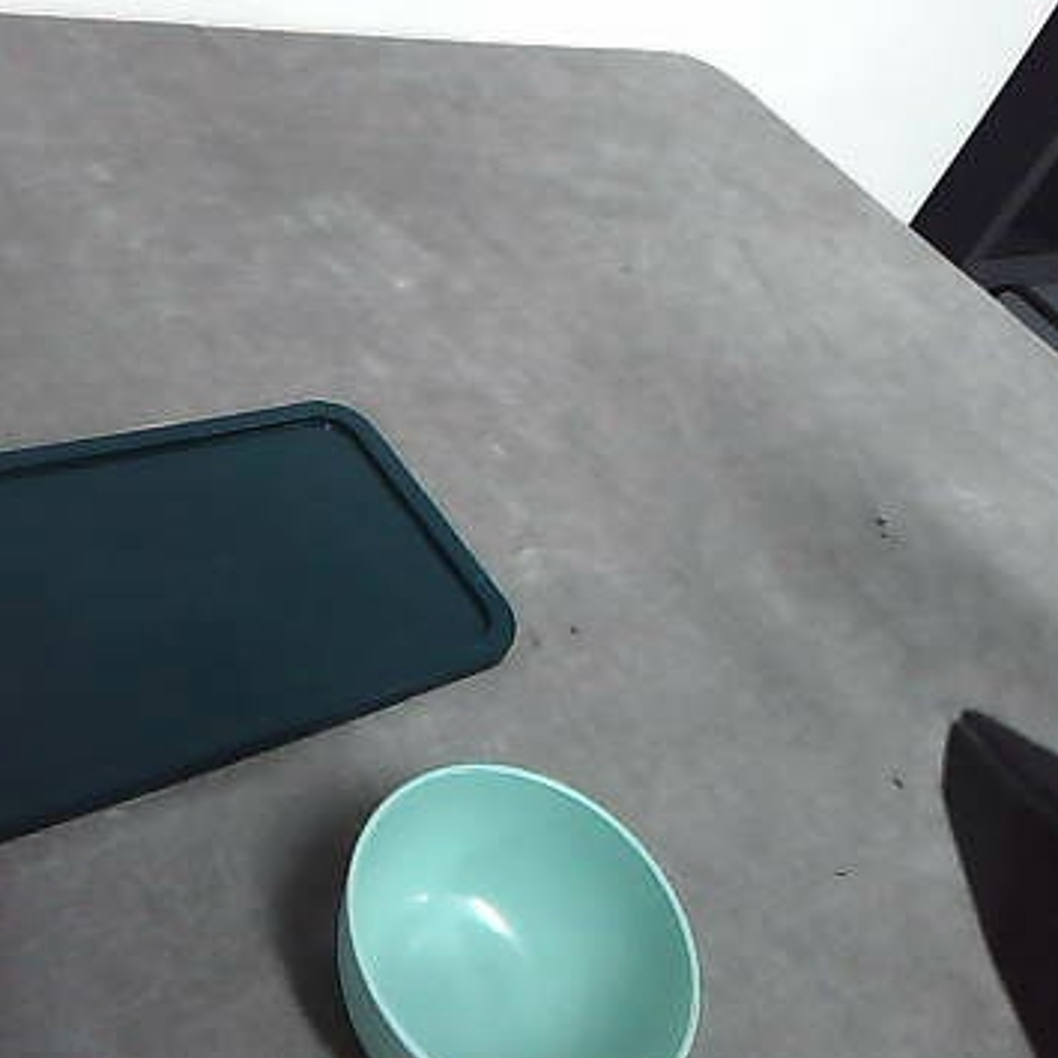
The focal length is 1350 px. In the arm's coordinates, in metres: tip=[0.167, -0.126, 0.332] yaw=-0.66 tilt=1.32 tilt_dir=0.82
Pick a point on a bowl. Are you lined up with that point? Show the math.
Bowl: pixel (518, 951)
Going straight down, the gripper lands: below the image
Offset right in the image ≈ 0.126 m
Offset up in the image ≈ 0.194 m
Image right, in the arm's axes = (cos(yaw), sin(yaw)) = (cos(-0.66), sin(-0.66)) = (0.790, -0.613)
Image up, in the arm's axes = (-sin(yaw), cos(yaw)) = (0.613, 0.790)
Move = offset right × image right + offset up × image up = 0.126 × (0.790, -0.613) + 0.194 × (0.613, 0.790) = (0.218, 0.076) m
New position = tip + move = (0.167, -0.126) + (0.218, 0.076) = (0.385, -0.050) m
Length of the move = √(0.218² + 0.076²) = 0.231 m
Lined up (within 0.02 m)? 0.231 ≥ 0.02, so no
